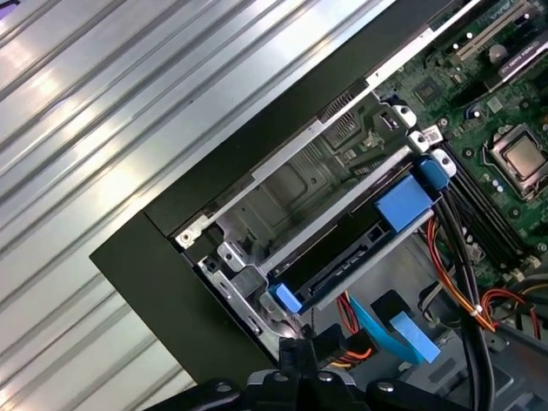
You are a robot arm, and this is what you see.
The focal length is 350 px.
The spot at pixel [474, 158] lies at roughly 33.5 cm from the camera.
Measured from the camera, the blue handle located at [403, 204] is 18.8 cm away.
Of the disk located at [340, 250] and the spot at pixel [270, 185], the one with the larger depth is the spot at pixel [270, 185].
